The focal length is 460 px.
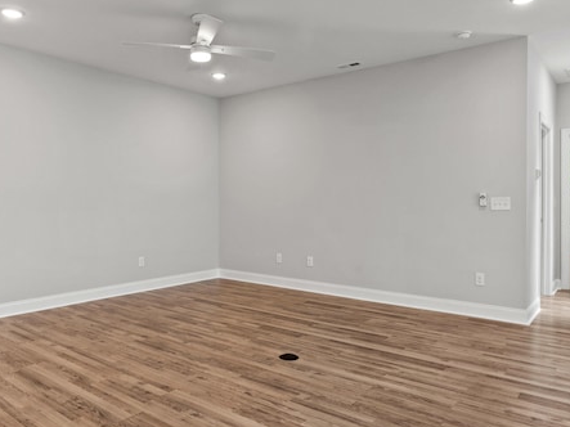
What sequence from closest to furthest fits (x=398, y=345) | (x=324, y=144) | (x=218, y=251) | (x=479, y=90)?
(x=398, y=345) → (x=479, y=90) → (x=324, y=144) → (x=218, y=251)

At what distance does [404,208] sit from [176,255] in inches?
124

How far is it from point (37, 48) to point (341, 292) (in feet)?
14.6

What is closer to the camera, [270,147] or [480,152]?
[480,152]

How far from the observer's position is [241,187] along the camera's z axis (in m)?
6.87

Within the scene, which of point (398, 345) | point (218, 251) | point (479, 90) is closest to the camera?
point (398, 345)

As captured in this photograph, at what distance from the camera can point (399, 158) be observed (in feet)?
17.8

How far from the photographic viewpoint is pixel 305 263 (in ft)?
20.4

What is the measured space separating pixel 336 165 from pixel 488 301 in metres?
2.33

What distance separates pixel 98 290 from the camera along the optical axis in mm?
5411

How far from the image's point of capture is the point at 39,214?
481cm

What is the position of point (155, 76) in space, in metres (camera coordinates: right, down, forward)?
(-1.66, -1.75, 5.73)

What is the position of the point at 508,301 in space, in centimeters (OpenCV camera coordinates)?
(220, 87, 473)

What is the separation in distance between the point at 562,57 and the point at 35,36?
5.50 m

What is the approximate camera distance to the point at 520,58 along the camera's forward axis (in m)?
4.61

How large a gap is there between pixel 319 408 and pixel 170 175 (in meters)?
4.39

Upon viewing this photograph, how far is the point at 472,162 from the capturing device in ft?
16.2

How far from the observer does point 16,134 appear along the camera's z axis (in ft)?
15.1

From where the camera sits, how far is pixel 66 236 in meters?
5.08

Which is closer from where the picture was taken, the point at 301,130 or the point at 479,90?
the point at 479,90

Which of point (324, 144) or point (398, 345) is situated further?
point (324, 144)

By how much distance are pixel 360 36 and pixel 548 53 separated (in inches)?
84.2

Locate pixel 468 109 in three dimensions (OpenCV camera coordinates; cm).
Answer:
(191, -109, 494)
